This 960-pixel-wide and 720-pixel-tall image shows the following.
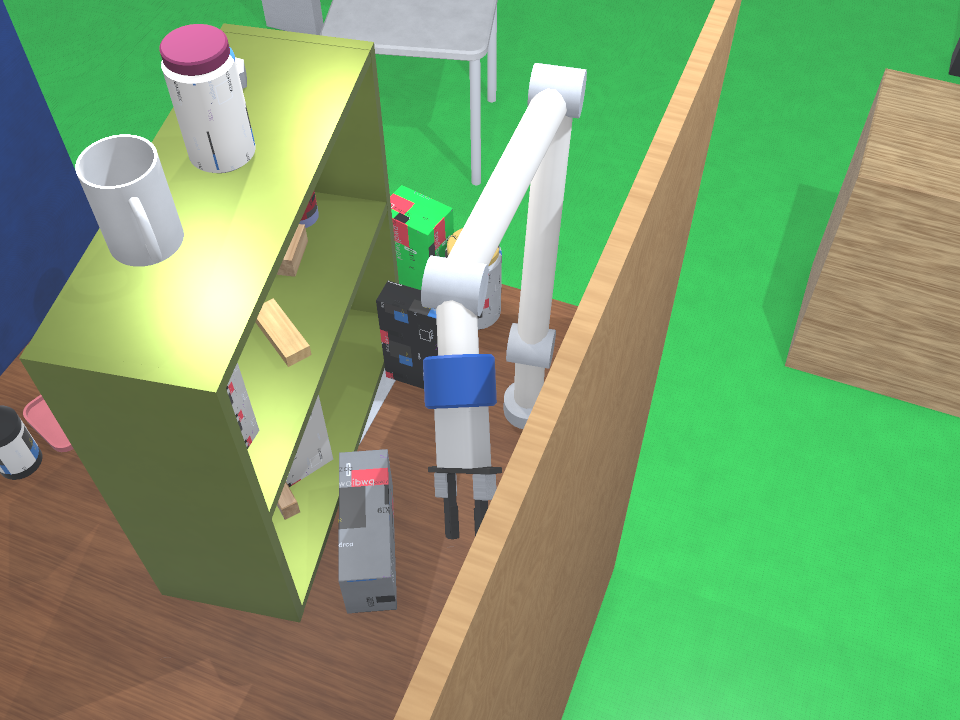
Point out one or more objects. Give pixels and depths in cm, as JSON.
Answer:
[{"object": "block", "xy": [282, 333], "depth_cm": 119.9}, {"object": "box", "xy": [406, 332], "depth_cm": 139.0}]

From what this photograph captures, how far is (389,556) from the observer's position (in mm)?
1220

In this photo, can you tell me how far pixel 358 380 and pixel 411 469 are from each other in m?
0.163

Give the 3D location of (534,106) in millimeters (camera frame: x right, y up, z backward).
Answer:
(59, 273, -1092)

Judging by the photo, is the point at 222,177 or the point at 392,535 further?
the point at 392,535

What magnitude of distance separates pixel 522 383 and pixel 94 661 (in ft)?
2.108

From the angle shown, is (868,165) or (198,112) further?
(868,165)

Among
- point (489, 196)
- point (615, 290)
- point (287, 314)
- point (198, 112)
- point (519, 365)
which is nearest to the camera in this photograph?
point (615, 290)

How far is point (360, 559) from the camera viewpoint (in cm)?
121.8

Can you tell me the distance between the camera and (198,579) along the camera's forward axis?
122.4 centimetres

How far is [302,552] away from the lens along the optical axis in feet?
4.295

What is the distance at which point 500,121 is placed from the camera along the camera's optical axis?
3.126 m

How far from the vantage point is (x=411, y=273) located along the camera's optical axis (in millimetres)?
1526

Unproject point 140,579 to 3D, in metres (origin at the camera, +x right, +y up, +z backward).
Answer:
(-0.437, -0.283, -1.306)

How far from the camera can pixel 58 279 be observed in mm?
1893

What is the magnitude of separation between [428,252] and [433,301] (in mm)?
477

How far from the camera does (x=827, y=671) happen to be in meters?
2.074

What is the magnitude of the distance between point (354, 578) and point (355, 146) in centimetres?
53.8
